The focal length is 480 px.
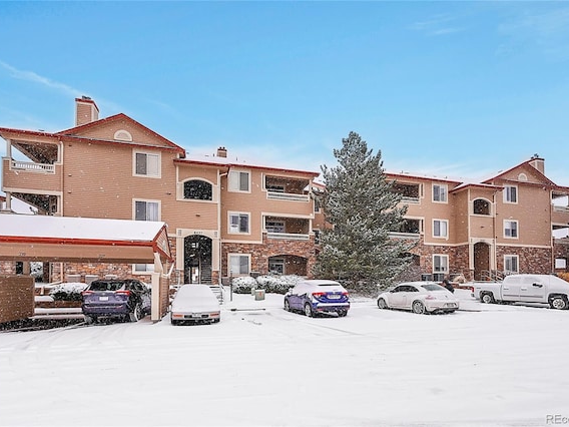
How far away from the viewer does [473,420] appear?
5.79 meters

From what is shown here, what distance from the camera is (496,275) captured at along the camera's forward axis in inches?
1431

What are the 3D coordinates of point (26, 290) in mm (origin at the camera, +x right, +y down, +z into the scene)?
(-10397, 3090, 19284)

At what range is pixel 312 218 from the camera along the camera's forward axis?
3308 cm

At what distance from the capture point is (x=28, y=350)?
11284 millimetres

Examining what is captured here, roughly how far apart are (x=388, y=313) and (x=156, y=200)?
15.8 m

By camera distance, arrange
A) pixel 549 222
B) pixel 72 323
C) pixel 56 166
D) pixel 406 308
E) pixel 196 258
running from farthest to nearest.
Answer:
1. pixel 549 222
2. pixel 196 258
3. pixel 56 166
4. pixel 406 308
5. pixel 72 323

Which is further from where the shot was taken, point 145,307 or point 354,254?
point 354,254

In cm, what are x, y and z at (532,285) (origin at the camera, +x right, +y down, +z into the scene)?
(1158, 334, 2208)

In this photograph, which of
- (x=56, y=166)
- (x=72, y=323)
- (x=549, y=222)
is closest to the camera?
(x=72, y=323)

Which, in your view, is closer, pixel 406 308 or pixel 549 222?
pixel 406 308

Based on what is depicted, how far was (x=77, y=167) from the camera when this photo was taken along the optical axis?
27.5 m

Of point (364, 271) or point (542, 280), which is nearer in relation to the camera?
point (542, 280)

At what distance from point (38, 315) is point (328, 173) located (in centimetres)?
1790

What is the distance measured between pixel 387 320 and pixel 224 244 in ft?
51.1

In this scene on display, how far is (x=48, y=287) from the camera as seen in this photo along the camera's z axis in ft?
80.4

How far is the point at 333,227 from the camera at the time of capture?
1268 inches

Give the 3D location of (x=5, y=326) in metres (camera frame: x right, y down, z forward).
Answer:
(-9.60, 3.88, 16.48)

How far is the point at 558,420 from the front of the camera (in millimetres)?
5804

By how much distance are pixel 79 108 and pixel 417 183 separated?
24757 millimetres

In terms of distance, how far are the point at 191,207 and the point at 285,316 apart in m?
12.9

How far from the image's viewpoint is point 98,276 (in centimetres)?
2677

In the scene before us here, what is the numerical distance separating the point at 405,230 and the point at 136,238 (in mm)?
26653
